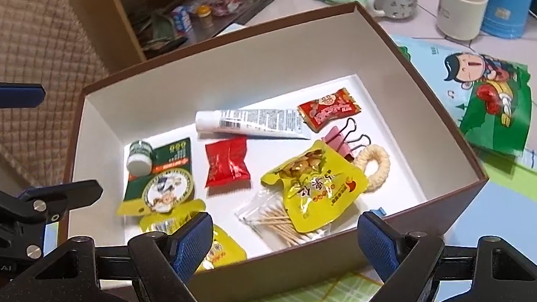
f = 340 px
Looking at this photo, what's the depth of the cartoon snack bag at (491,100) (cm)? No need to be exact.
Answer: It's 33 cm away.
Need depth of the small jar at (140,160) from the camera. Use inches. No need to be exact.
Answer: 15 in, roughly.
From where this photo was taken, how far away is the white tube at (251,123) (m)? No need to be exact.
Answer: The white tube at (251,123) sits about 0.40 m away.
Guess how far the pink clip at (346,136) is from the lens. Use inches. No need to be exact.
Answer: Roughly 15 in.
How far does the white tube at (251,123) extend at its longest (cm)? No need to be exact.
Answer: 13 cm, roughly.
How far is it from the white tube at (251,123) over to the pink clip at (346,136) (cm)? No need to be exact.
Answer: I get 11 cm.
